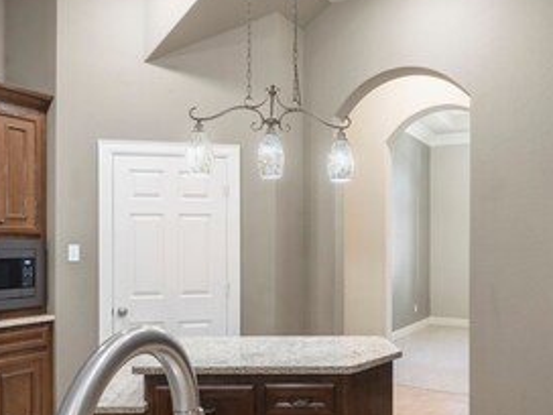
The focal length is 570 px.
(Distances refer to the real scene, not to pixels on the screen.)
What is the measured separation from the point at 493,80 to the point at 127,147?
243 cm

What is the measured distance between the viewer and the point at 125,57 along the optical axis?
3.98m

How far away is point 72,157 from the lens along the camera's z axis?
3.80 meters

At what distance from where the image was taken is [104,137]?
3895 millimetres

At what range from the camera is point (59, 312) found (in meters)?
3.70

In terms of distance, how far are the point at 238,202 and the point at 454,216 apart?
5969 millimetres

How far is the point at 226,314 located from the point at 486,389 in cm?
180

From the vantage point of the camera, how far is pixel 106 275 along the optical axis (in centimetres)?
382

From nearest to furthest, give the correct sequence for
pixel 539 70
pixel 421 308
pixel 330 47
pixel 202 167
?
1. pixel 202 167
2. pixel 539 70
3. pixel 330 47
4. pixel 421 308

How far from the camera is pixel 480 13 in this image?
373 cm

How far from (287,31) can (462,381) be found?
352 centimetres

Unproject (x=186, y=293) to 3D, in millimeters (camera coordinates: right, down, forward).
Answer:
(-644, 619, 3981)

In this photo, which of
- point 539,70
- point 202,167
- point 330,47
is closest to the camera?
point 202,167

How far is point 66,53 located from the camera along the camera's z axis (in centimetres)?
384

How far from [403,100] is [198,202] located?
8.86ft

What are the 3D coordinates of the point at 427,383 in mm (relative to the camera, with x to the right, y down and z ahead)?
(1411, 1656, 5258)

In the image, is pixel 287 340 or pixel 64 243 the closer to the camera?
pixel 287 340

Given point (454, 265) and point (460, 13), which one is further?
point (454, 265)

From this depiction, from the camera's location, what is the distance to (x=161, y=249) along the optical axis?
395 centimetres

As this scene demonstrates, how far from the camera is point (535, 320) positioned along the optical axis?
3435mm

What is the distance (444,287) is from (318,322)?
5377 millimetres

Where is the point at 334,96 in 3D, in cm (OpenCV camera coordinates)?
(43, -82, 435)

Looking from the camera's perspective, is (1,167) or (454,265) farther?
(454,265)
